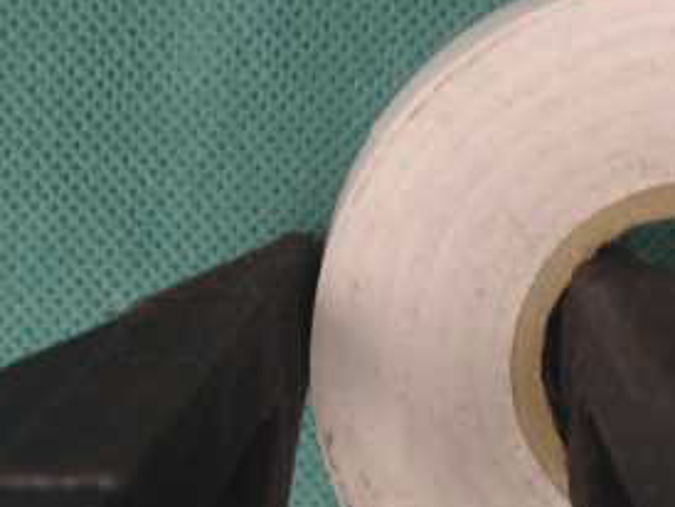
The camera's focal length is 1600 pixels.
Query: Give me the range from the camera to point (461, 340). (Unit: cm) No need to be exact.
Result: 14
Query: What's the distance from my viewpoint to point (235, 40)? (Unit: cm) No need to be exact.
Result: 15
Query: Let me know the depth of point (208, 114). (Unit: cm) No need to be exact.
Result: 16
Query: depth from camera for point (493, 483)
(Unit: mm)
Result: 148
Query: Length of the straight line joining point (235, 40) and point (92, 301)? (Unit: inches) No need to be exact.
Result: 1
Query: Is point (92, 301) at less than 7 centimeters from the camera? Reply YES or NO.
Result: NO
